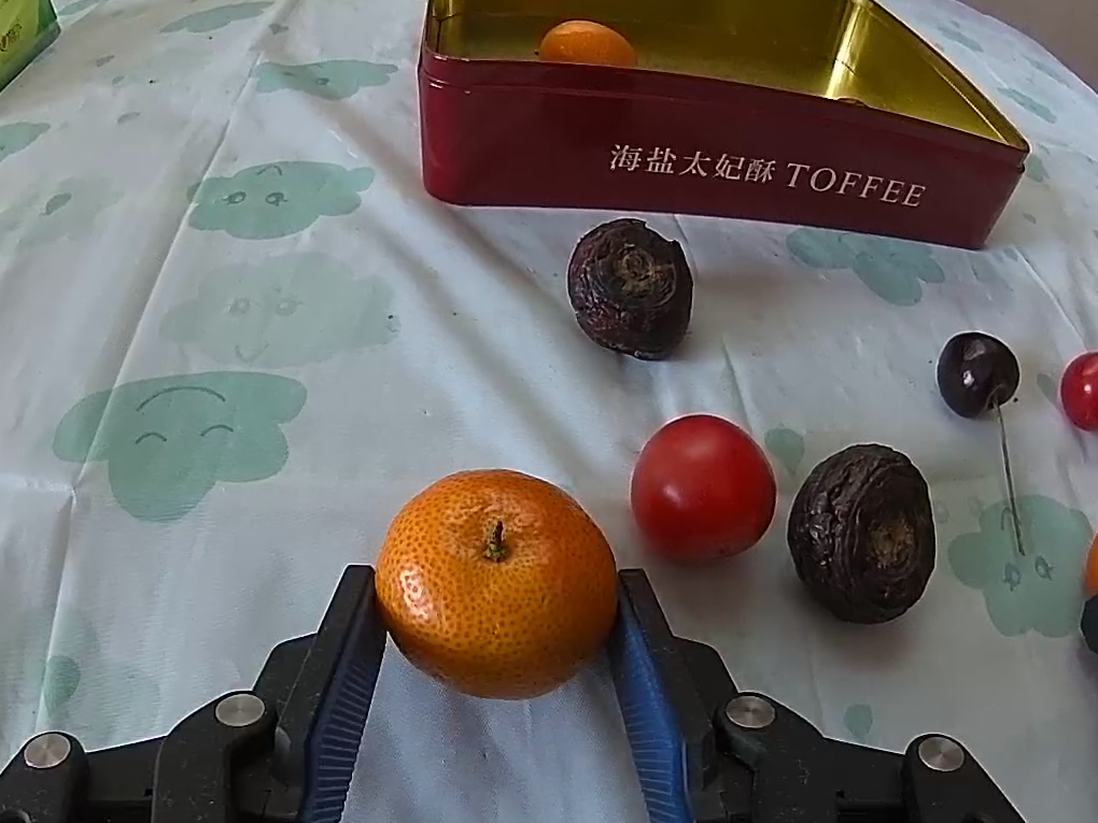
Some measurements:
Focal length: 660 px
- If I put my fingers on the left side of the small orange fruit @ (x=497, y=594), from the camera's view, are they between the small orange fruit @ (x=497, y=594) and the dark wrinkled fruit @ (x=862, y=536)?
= no
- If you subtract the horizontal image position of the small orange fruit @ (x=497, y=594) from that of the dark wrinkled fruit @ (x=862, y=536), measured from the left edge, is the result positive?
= yes
